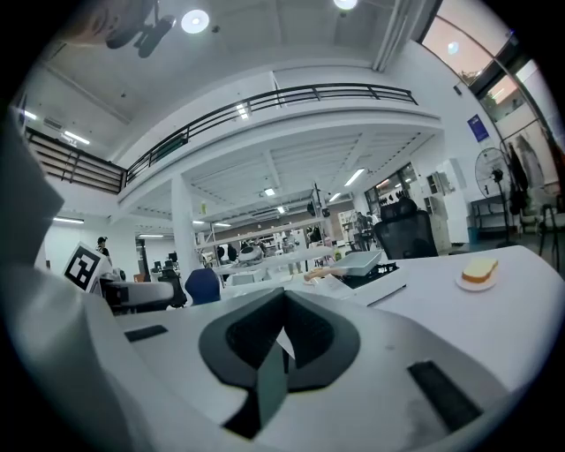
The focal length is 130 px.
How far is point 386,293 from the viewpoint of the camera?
377mm

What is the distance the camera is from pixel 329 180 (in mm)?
4733

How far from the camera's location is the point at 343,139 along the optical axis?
7.794 feet

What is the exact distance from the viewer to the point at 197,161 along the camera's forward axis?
1859mm

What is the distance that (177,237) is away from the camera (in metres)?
1.754

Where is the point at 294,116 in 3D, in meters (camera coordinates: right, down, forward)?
(0.169, -1.629, 1.687)

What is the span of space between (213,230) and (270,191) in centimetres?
182.4

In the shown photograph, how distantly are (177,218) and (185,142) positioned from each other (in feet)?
5.664

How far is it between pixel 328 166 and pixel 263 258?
123.27 inches

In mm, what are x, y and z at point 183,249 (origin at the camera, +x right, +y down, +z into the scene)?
(-1515, 390, 1720)

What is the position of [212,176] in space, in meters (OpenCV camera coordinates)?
(-1.611, -1.083, 2.721)

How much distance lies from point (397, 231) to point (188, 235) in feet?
8.741

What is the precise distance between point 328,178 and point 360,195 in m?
2.082

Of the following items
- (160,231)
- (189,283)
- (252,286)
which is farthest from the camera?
(160,231)

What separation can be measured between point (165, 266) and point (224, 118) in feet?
23.904

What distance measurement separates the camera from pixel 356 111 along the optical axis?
1625mm

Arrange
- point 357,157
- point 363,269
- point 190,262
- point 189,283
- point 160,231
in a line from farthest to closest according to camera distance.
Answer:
point 160,231
point 357,157
point 190,262
point 189,283
point 363,269

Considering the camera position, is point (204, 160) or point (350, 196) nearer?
point (204, 160)

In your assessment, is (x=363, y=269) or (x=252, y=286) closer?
(x=363, y=269)

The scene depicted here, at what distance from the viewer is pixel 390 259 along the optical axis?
0.953 m

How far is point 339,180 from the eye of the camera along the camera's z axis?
4499mm

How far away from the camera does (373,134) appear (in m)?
2.021

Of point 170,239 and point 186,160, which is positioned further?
point 170,239
